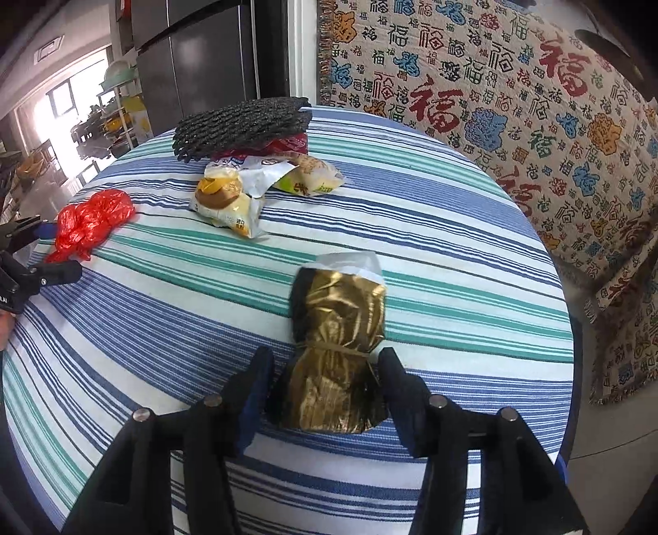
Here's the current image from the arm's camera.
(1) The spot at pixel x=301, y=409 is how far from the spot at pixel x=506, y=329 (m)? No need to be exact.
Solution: 0.14
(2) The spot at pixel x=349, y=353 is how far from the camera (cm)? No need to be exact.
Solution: 11
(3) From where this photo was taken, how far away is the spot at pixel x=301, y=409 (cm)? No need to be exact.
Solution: 9
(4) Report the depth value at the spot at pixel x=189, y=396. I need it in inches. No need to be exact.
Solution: 4
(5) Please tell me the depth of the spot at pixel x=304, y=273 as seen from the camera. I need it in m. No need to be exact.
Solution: 0.12
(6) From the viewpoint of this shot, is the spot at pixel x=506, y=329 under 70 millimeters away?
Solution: nope
